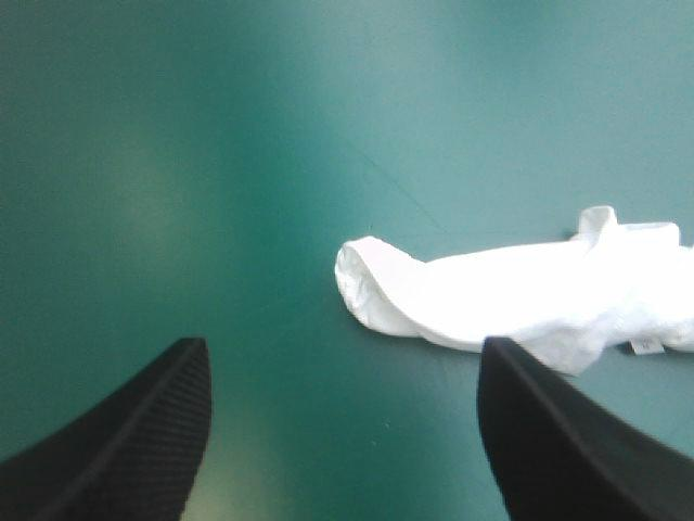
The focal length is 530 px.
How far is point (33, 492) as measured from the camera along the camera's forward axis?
0.209 feet

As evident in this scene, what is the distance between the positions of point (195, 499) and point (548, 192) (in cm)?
29.9

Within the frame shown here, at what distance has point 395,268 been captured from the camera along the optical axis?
33.7cm

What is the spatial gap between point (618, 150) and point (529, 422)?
316 millimetres

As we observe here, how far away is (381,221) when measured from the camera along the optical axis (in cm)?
36.7

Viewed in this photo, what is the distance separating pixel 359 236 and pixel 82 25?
295mm

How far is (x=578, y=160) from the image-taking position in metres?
0.359

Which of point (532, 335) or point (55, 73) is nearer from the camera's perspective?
point (532, 335)

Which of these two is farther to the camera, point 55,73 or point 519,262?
point 55,73

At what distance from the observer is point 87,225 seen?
39.9cm

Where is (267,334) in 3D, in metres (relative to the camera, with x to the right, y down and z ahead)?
(-0.050, 0.068, 0.359)

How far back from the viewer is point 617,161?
35.5 centimetres

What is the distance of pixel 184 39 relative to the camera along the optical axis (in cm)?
42.8

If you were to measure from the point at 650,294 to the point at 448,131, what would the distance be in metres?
0.162

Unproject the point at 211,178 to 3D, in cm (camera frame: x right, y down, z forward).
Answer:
(-9.6, -4.1, 39.4)

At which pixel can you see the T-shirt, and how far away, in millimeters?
[521,293], 323 millimeters

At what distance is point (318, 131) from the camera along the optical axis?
1.283ft
